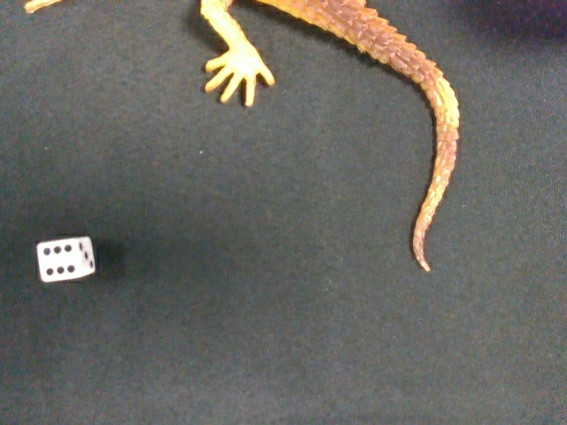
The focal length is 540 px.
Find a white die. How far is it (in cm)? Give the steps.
Position in the image: (65, 258)
Endpoints: (63, 238), (69, 280)
Span in the image = sqrt((69 - 63)^2 + (280 - 238)^2) = 42 px
True span ≈ 1.7 cm
Distance = focal length * true span / span in the image = 540 * 1.7 / 42 = 21.9 cm
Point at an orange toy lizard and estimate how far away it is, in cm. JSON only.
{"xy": [447, 135], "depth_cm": 22.4}
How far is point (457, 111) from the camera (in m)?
0.223
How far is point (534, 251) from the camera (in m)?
0.228
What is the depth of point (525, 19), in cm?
22.6
